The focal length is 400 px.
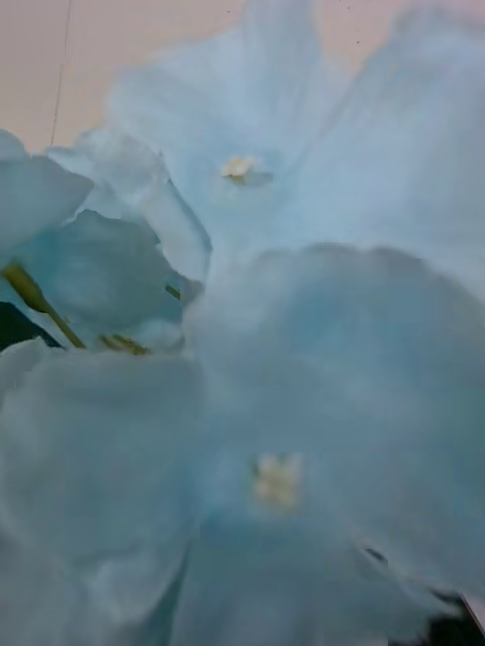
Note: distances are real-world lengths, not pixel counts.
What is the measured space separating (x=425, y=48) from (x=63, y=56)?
0.451 feet

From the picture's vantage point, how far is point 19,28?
6.54 inches

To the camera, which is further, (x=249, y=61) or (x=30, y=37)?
(x=30, y=37)

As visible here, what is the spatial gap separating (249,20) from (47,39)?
8.6 cm

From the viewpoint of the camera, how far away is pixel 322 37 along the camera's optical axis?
13.2 centimetres

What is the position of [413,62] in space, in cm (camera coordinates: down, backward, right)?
(-8.2, -12.3, 5.5)

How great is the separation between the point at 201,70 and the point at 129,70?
0.030 meters

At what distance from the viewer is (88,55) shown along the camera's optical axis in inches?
6.19

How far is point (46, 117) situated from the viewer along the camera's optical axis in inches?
6.36

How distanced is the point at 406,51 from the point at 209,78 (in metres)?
0.066

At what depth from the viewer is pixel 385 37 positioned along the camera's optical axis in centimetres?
12.7

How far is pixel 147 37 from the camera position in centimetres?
15.1

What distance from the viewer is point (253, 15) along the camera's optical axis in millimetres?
139

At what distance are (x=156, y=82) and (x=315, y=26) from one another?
0.059 meters

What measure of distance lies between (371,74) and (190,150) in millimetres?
65

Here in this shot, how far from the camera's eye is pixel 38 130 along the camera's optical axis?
0.533 feet

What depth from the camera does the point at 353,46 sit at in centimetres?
13.0

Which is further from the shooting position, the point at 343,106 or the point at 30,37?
the point at 30,37

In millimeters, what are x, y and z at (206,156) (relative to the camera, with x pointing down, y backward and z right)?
(-60, -142, -11)

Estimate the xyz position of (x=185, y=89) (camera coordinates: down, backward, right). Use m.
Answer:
(-0.086, -0.144, -0.019)

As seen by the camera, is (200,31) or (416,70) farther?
(200,31)
